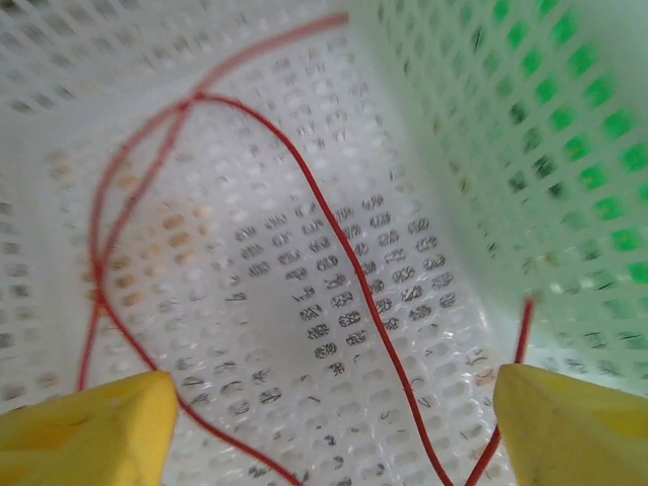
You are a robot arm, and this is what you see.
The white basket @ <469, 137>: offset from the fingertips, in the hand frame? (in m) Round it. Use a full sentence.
Your fingertips get to the white basket @ <469, 137> if you move the hand 0.06 m to the right, 0.04 m up and 0.09 m forward.
